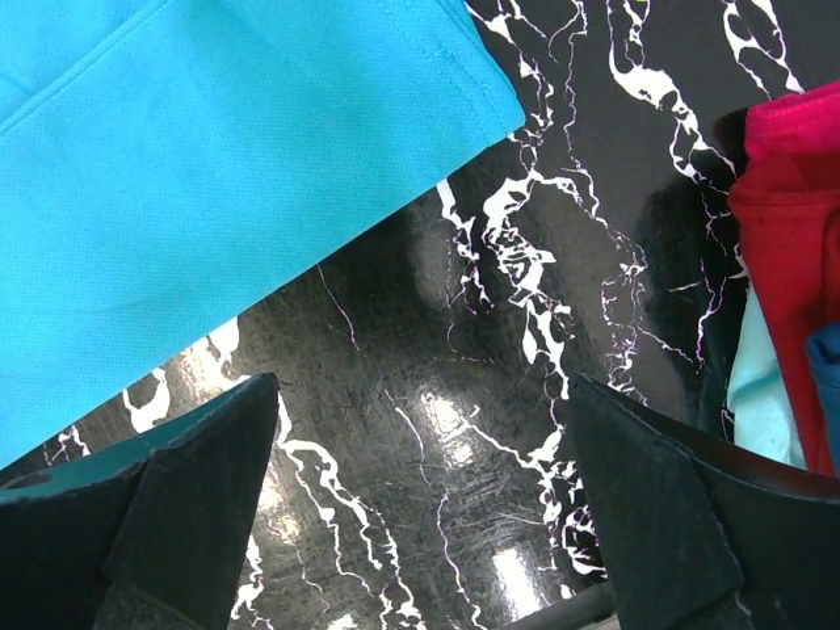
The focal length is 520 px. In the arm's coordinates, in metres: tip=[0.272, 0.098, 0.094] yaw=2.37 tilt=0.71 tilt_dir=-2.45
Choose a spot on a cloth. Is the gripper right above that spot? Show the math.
Cloth: pixel (197, 147)
Going straight down, the gripper lands at: (404, 332)
Gap right in the image ≈ -0.081 m
Gap up in the image ≈ 0.079 m
Image right, in the arm's axes = (cos(yaw), sin(yaw)) = (cos(2.37), sin(2.37)) = (-0.717, 0.697)
Image up, in the arm's axes = (-sin(yaw), cos(yaw)) = (-0.697, -0.717)
Move = gap right × image right + gap up × image up = -0.081 × (-0.717, 0.697) + 0.079 × (-0.697, -0.717) = (0.003, -0.113) m
Goal = tip + move = (0.272, 0.098) + (0.003, -0.113) = (0.275, -0.015) m
Distance to move = √(0.003² + (-0.113)²) = 0.113 m
Lined up (within 0.02 m)? 0.113 ≥ 0.02, so no
